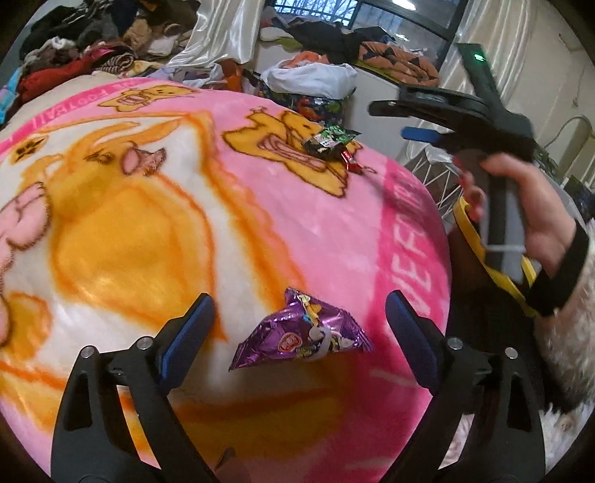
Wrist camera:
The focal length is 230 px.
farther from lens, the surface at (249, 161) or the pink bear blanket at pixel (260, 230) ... The surface at (249, 161).
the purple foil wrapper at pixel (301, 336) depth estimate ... 105 mm.
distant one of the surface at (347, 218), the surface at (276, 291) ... The surface at (347, 218).
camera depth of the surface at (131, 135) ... 208 mm.
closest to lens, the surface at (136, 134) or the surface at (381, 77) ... The surface at (136, 134).
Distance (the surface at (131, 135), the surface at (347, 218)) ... 277 mm.
